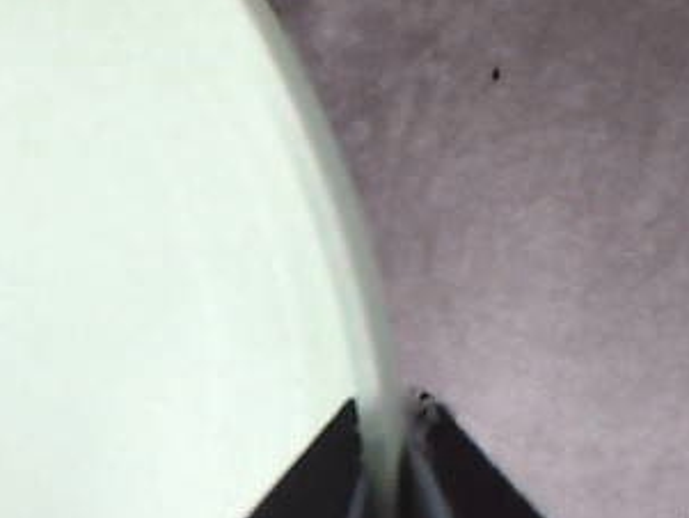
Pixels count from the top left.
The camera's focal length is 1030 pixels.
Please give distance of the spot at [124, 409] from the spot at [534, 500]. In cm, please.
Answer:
22.4cm
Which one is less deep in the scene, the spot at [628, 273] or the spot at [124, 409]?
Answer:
the spot at [124, 409]
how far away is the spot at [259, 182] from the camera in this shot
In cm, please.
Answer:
14.2cm
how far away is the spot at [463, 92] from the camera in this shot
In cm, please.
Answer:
36.6cm
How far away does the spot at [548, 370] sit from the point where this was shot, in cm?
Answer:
36.0cm
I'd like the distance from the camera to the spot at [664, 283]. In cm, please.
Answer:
34.1cm
